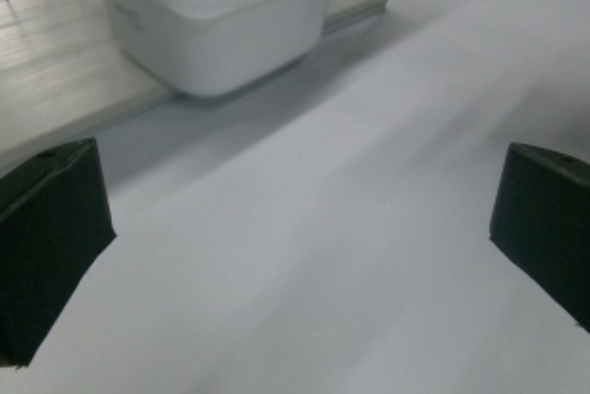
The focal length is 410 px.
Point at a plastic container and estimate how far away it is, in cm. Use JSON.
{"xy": [218, 0], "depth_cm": 18.8}
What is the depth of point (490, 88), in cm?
29.8
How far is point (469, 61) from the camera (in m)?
0.321
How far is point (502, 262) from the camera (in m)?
0.195
